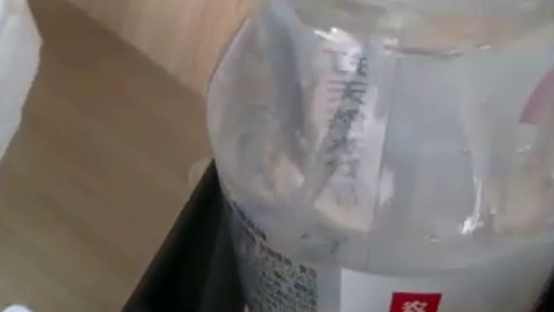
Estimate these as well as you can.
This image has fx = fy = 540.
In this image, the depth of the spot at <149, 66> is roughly 58 cm.
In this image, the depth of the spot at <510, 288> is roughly 8 cm.
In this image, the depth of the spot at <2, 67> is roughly 39 cm.
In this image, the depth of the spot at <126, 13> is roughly 56 cm.
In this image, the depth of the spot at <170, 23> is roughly 54 cm.
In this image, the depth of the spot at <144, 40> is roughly 57 cm.
